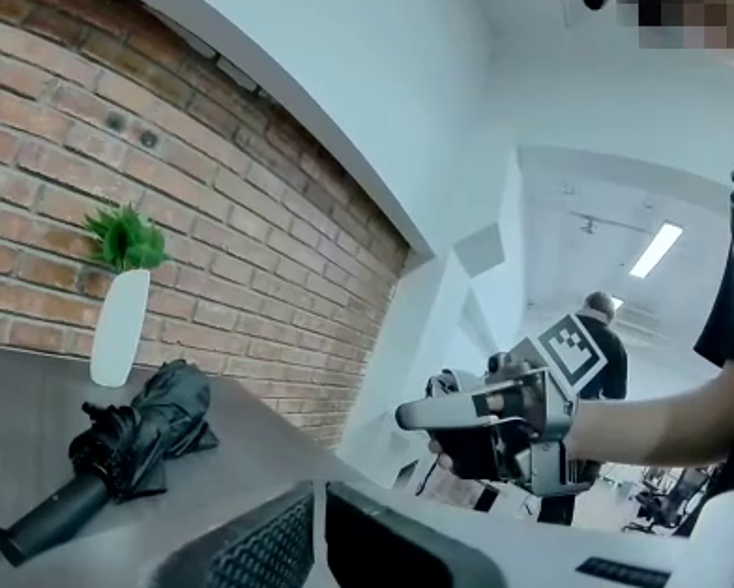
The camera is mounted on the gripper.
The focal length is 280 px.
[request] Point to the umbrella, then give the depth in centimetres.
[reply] 135,429, 18.8 cm
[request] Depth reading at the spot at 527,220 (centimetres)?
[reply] ~326.2 cm
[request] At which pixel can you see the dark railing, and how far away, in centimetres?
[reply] No dark railing in this image
